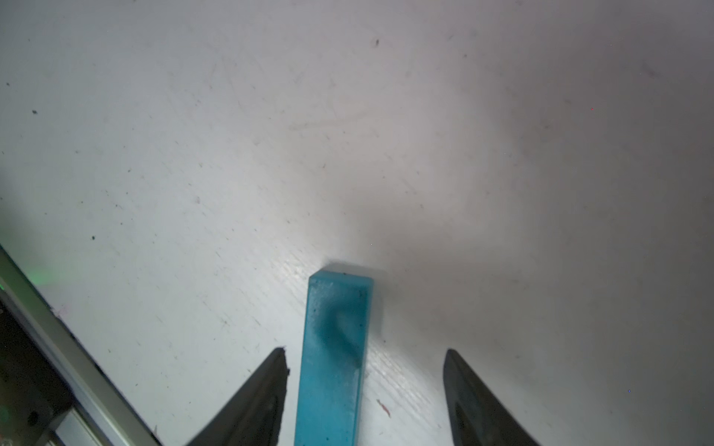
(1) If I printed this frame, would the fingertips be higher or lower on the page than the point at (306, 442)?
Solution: higher
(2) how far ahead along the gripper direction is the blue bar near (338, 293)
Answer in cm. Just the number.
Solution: 2.5
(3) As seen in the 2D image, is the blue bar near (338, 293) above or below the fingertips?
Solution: above
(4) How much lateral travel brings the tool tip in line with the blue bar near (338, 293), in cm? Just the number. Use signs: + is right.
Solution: -1.0
